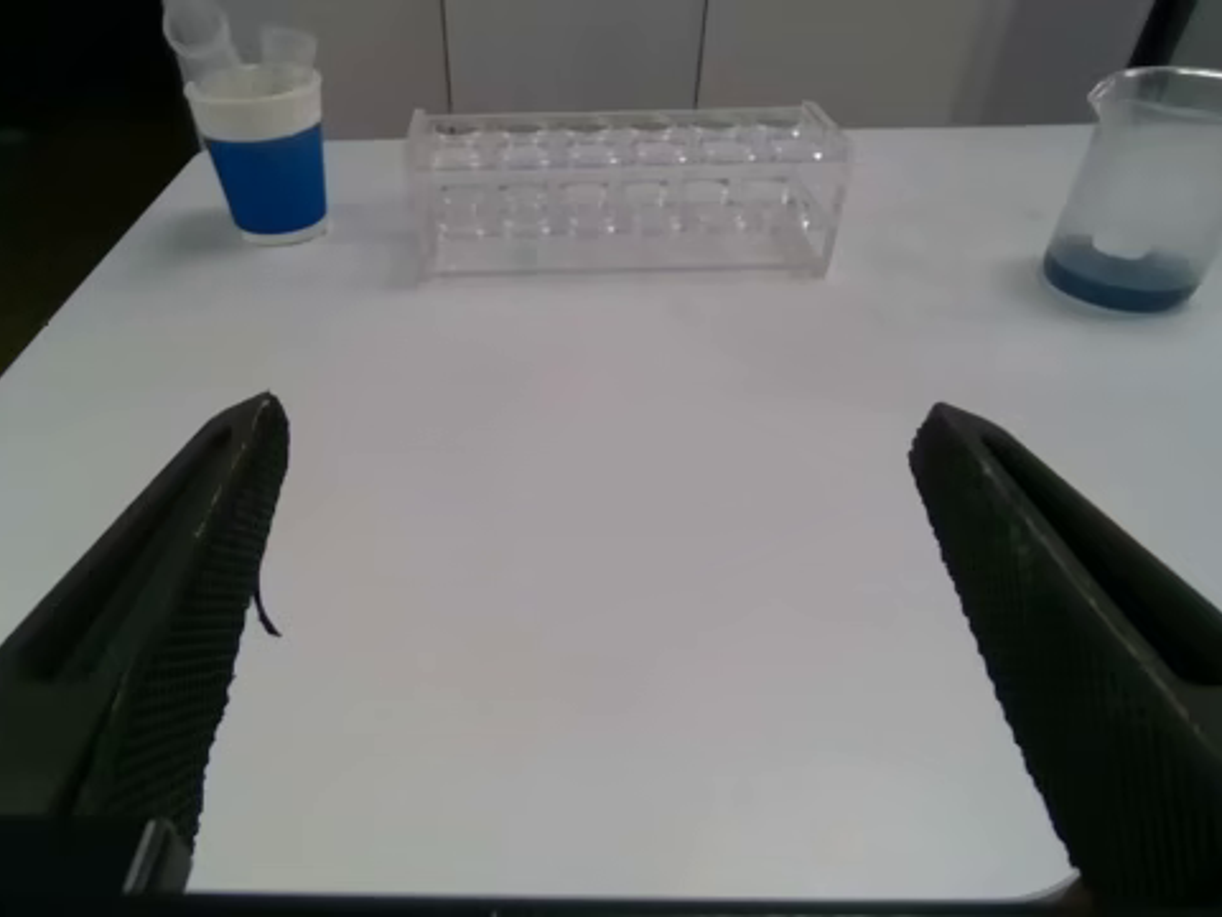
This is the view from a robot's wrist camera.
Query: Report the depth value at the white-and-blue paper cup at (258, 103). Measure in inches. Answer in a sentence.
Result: Looking through the camera, the white-and-blue paper cup at (258, 103) is about 17.9 inches away.
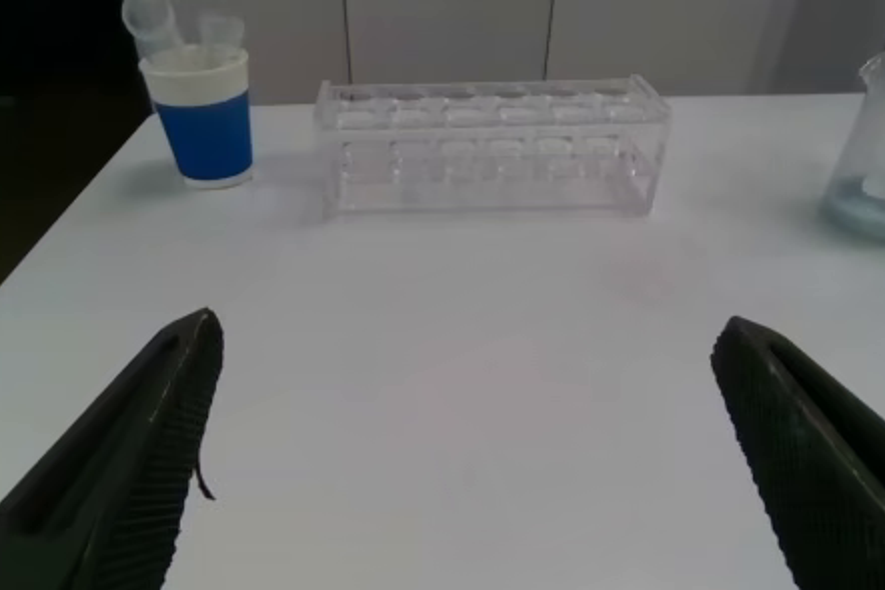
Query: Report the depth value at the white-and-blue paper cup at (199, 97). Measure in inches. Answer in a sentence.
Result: Looking through the camera, the white-and-blue paper cup at (199, 97) is about 18.1 inches away.
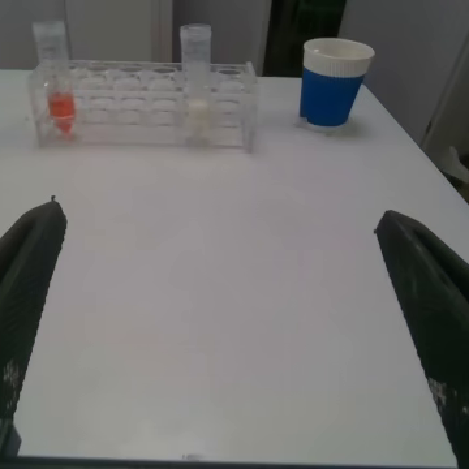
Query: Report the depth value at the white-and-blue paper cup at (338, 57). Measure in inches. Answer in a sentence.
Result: Looking through the camera, the white-and-blue paper cup at (338, 57) is about 17.6 inches away.
